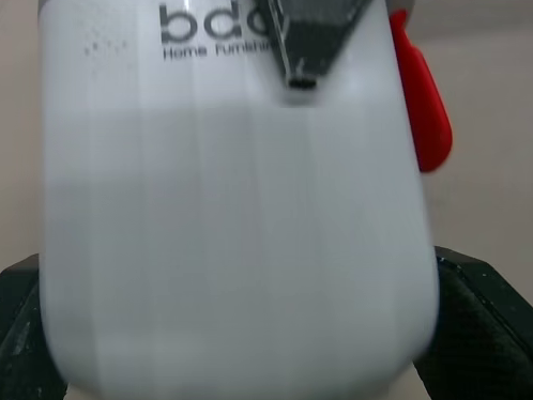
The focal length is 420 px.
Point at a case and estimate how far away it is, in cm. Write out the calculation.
Location: (240, 239)
Opposite edges: (44, 200), (422, 198)
Size in the image = sqrt((422 - 44)^2 + (200 - 198)^2) = 378 px
Real size: about 6.1 cm
Distance = focal length * real size / size in the image = 420 * 6.1 / 378 = 6.8 cm
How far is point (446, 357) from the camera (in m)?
0.07
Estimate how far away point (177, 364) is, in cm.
6.1
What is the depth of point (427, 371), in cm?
8.0
